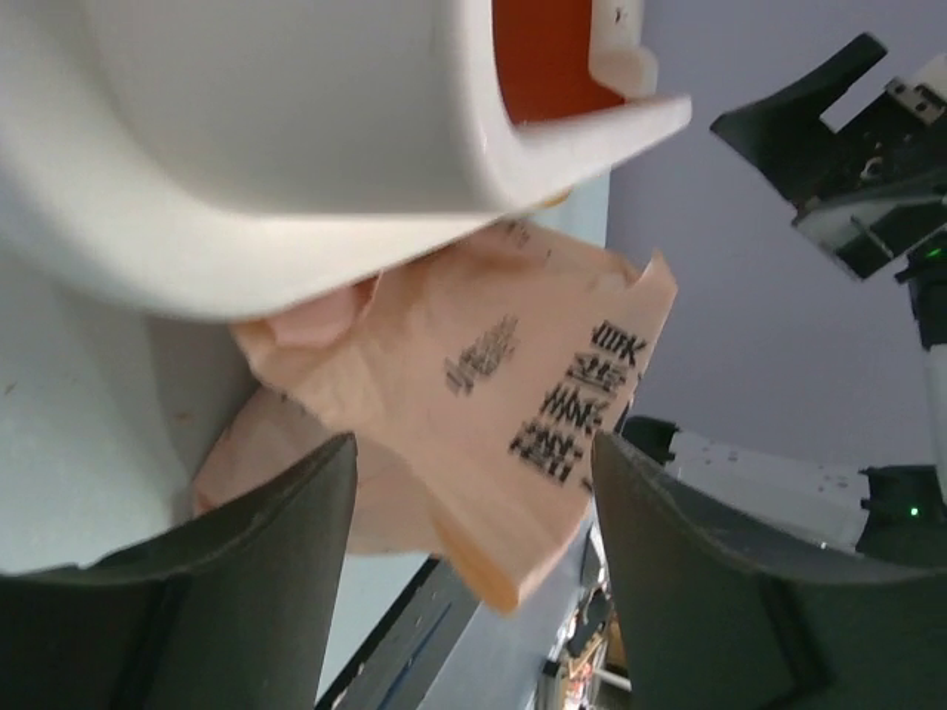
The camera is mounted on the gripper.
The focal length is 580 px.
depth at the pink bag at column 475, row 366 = 0.243 m
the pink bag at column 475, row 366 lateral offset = right 0.001 m
